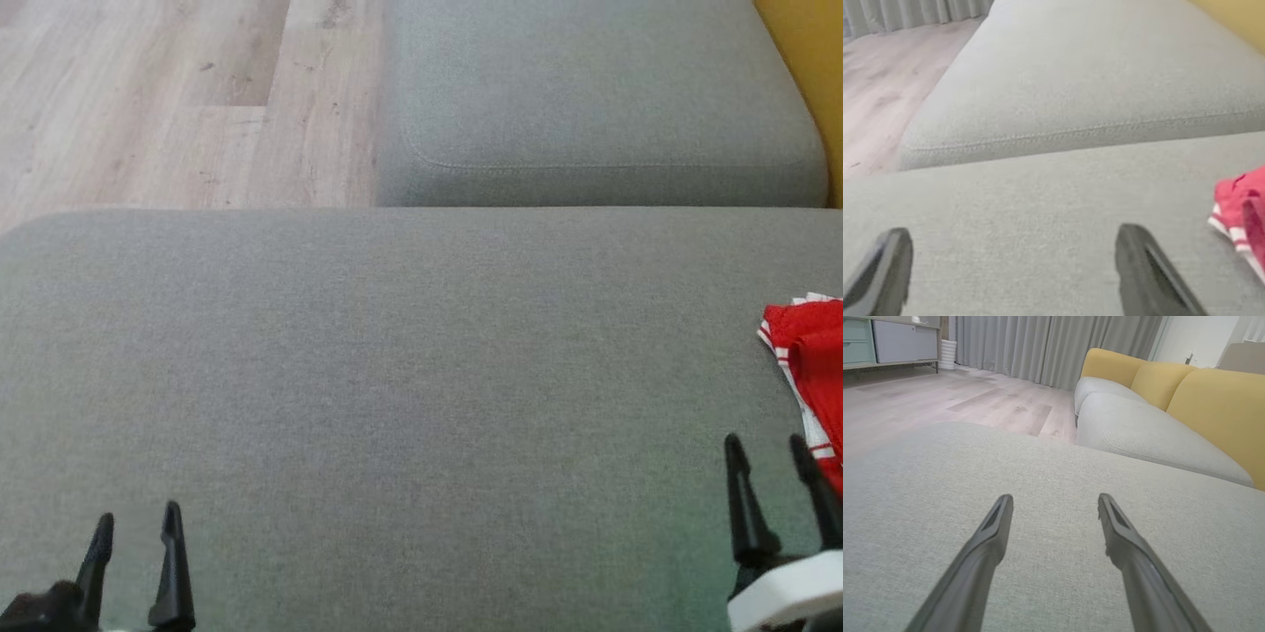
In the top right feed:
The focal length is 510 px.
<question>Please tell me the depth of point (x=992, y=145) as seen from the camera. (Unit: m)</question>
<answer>Maybe 0.637 m.</answer>
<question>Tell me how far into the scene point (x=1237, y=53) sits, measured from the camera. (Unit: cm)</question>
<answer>Point (x=1237, y=53) sits about 75.9 cm away.</answer>
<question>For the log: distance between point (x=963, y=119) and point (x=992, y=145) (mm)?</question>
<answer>I'd say 72 mm.</answer>
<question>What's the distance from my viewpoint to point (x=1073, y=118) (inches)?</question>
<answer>Point (x=1073, y=118) sits about 25.3 in away.</answer>
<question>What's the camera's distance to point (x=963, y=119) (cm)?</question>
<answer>Close to 68.0 cm.</answer>
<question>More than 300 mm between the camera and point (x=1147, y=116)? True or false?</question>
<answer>True</answer>
